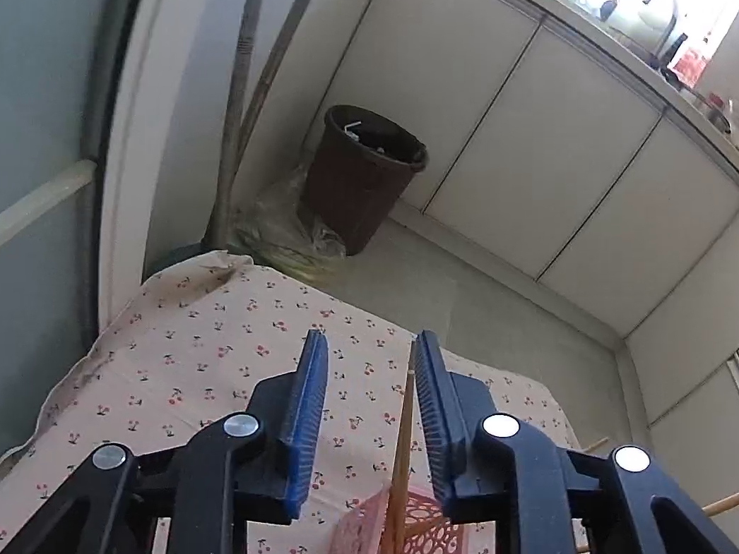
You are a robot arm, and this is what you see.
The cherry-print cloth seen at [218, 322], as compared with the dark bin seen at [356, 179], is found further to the left in the image.
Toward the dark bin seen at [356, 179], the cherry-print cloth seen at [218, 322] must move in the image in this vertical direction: up.
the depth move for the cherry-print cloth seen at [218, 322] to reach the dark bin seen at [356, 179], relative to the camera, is farther
